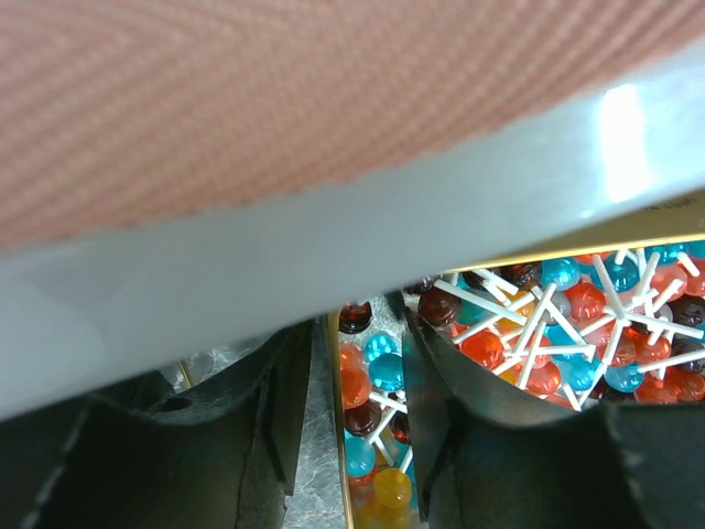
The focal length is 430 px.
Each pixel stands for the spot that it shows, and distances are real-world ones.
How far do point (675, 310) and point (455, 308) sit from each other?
90mm

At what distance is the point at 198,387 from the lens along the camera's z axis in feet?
0.28

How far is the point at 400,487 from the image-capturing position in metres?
0.17

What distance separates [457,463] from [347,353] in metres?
0.10

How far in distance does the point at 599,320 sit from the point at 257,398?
129 mm

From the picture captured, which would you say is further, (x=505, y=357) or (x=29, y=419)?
(x=505, y=357)

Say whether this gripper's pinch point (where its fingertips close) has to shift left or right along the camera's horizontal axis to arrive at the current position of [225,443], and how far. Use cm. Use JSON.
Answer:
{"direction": "left", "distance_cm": 1.6}

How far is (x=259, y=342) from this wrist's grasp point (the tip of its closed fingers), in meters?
0.04

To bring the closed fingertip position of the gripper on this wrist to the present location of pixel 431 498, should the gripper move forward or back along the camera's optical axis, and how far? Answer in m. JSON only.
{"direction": "back", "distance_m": 0.064}

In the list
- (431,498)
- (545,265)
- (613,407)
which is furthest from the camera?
(545,265)

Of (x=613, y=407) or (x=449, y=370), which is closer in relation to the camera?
(x=613, y=407)

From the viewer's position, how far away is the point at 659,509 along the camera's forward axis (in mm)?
29

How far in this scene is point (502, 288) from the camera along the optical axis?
0.14 meters

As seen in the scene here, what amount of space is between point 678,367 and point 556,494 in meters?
0.18

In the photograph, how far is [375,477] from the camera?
6.57 inches

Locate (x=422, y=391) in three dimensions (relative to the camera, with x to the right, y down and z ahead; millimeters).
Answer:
(14, 28, 95)

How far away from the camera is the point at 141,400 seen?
0.12 metres

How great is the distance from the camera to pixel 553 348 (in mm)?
155

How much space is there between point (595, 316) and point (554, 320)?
0.056 feet

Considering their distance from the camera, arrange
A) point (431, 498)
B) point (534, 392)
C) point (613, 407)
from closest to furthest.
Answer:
1. point (613, 407)
2. point (431, 498)
3. point (534, 392)

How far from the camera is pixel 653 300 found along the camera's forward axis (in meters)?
0.15

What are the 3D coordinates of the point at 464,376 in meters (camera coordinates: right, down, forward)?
(0.022, 0.023, 0.088)

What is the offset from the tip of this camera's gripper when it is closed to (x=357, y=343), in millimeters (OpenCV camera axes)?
(1, 9, 8)

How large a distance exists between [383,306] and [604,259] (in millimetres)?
78

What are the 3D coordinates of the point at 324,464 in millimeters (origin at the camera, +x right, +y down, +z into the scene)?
(-15, 84, 183)

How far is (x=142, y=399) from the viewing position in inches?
4.86

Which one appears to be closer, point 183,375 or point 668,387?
point 183,375
